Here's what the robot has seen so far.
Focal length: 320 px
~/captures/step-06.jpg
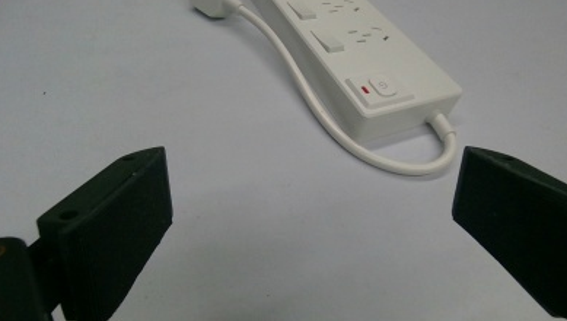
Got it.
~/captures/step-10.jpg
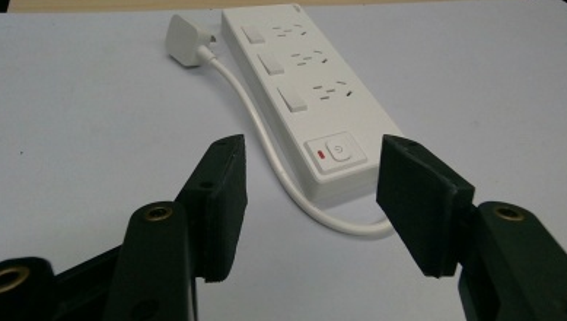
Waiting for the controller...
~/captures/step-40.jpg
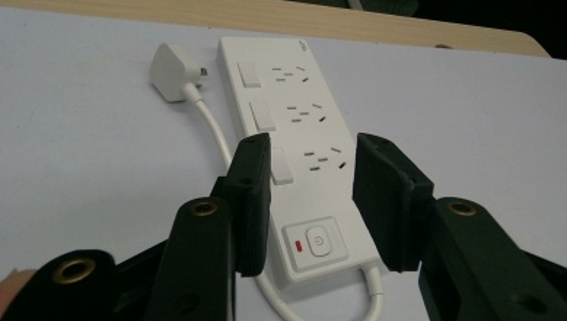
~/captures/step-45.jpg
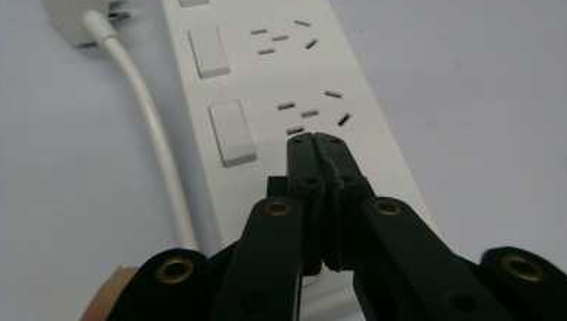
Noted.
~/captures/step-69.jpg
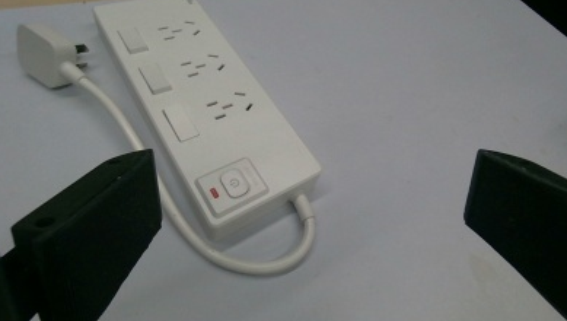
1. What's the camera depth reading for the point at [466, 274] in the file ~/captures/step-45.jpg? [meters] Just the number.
0.055
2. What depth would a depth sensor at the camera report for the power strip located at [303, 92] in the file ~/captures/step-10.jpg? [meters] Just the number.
0.253
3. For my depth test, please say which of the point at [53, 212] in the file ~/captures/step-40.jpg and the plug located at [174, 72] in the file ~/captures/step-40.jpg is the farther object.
plug located at [174, 72] in the file ~/captures/step-40.jpg
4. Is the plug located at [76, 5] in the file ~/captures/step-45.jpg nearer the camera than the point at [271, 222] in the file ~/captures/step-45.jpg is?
No
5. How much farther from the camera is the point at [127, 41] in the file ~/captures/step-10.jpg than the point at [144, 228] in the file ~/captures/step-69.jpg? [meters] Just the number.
0.215
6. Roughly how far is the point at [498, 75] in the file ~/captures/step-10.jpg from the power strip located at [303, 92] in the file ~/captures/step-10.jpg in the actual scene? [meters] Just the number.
0.256
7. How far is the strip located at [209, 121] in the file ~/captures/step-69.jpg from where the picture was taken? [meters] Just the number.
0.221
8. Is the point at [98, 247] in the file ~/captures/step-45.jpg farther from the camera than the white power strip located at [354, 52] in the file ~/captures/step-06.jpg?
No
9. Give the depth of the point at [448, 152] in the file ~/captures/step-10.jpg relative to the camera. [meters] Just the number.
0.270
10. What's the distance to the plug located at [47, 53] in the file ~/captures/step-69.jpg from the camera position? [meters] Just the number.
0.219
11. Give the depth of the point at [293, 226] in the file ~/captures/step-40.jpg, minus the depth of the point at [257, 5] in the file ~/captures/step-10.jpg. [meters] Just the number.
-0.208
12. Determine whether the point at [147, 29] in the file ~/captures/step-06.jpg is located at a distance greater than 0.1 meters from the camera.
Yes
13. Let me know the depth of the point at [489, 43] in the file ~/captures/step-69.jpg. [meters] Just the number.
0.406
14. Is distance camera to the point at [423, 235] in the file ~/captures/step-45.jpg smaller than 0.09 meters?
Yes
